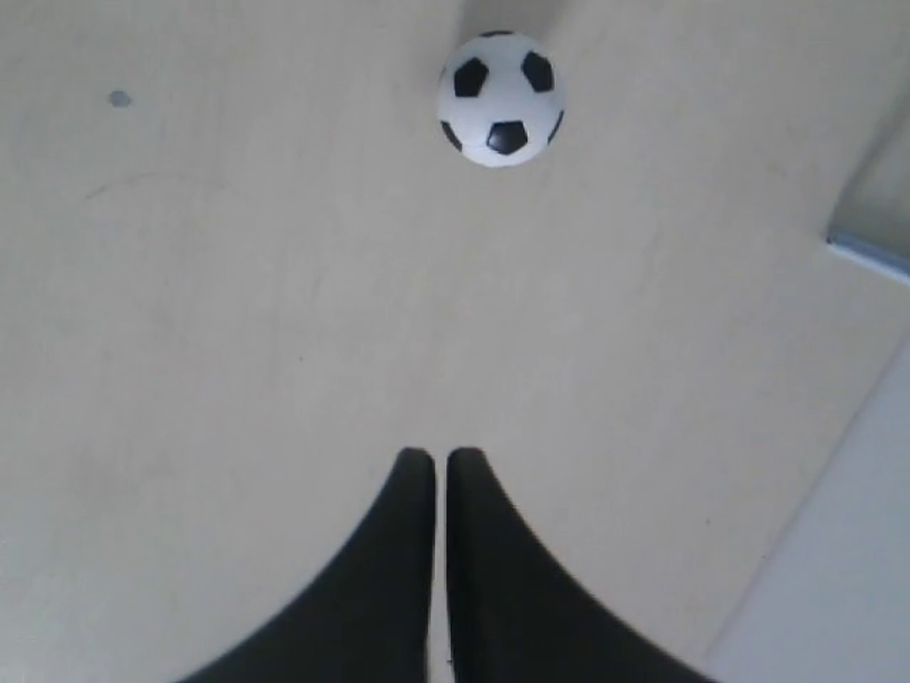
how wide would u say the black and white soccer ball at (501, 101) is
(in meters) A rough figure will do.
Just about 0.03 metres.
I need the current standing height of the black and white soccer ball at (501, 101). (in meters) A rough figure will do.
It's 0.04 metres tall.
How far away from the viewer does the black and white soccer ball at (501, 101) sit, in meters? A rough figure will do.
It's 0.18 metres away.
